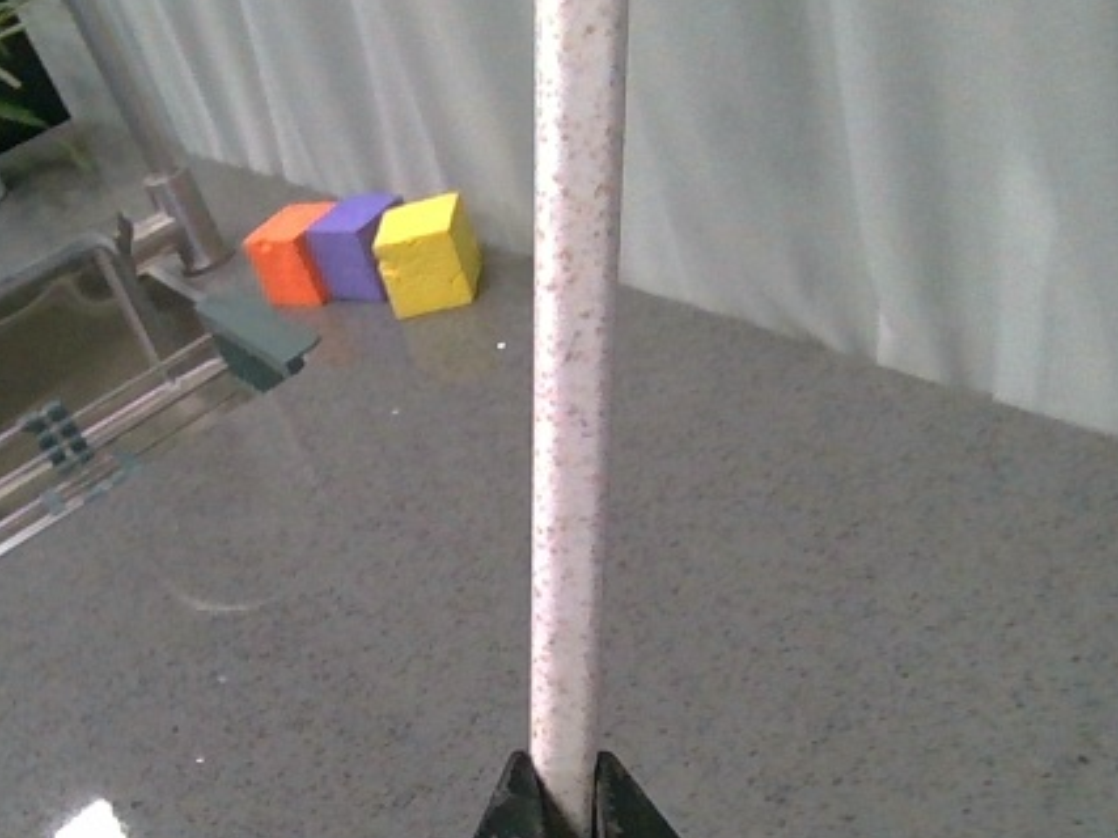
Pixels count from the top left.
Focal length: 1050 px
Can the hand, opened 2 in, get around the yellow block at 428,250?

No.

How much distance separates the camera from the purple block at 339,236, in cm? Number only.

78.0

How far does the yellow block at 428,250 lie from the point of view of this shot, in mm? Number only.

736

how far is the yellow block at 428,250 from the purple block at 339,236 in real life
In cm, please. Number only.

8.4

